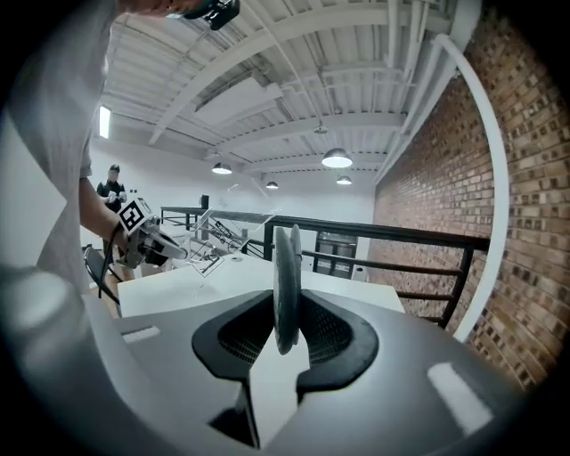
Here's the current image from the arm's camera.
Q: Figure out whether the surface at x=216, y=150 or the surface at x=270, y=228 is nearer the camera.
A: surface at x=270, y=228
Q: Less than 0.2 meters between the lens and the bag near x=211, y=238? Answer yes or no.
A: no
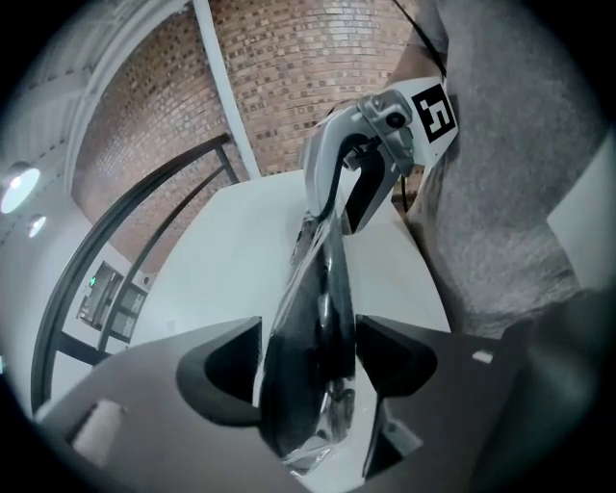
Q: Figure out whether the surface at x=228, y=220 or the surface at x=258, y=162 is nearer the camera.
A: surface at x=228, y=220
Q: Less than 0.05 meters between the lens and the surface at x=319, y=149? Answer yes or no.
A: no
